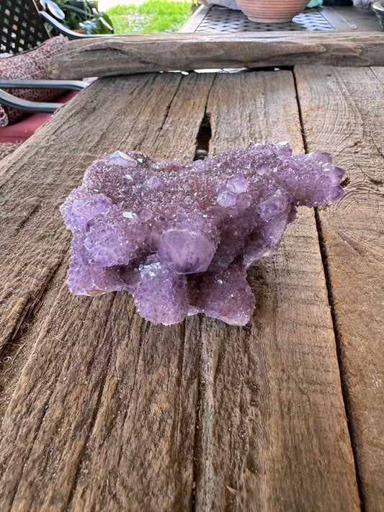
- Work out how far the chair armrest seen at <65, 29> is from the camera's viewpoint. [feet] Leave out the unit.
= 9.1
